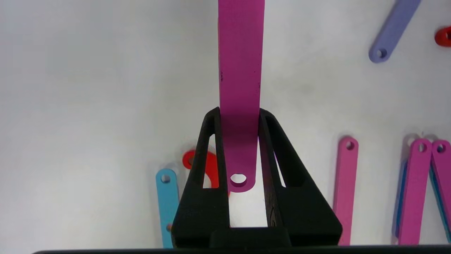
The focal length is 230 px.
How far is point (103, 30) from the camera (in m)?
0.220
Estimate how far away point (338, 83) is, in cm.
23.0
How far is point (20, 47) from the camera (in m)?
0.220
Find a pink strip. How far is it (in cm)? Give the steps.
Position in the image: (232, 75)
Edges: (220, 96), (259, 96)
Span in the image = 259 - 220 = 39 px
Physical span ≈ 2.0 cm
Depth = focal length × physical span / span in the image = 230 × 2.0 / 39 = 11.8 cm
